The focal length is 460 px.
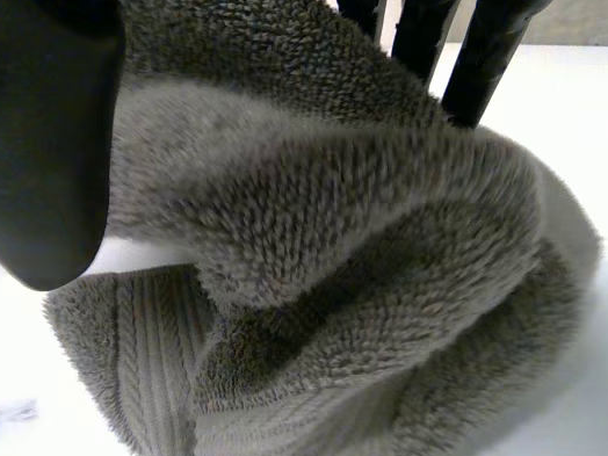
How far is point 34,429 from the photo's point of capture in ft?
0.612

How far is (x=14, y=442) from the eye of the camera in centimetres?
18.4

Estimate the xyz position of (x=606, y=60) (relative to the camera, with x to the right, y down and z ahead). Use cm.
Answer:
(32.8, -18.2, 50.9)

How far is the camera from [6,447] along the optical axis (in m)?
0.182

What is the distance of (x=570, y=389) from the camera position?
0.187m

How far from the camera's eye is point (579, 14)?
587mm

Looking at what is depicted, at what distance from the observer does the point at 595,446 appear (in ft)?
0.558

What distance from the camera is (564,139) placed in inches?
13.77

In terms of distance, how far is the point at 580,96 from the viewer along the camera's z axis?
41.3 cm

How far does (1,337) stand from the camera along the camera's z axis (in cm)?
22.8
